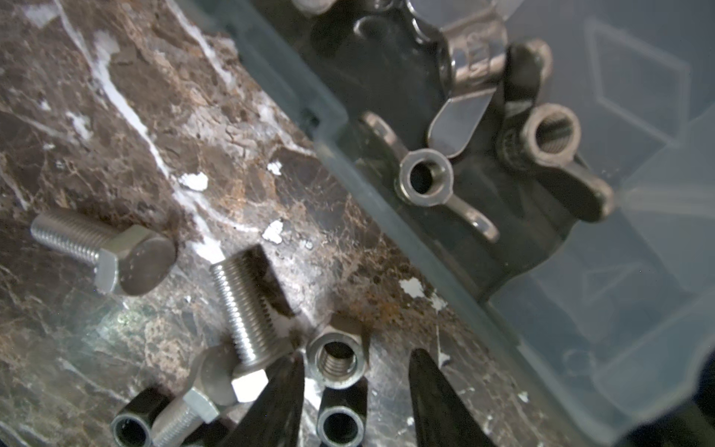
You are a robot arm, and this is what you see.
Query: To nest the hex nut seen at x=336, y=352 onto the marble, which horizontal direction must the hex nut seen at x=336, y=352 move as the camera sees it: right or left?
Result: left
Query: If you flipped this picture across its horizontal axis, on which side of the marble would the hex nut seen at x=336, y=352 be: left or right?
Result: right
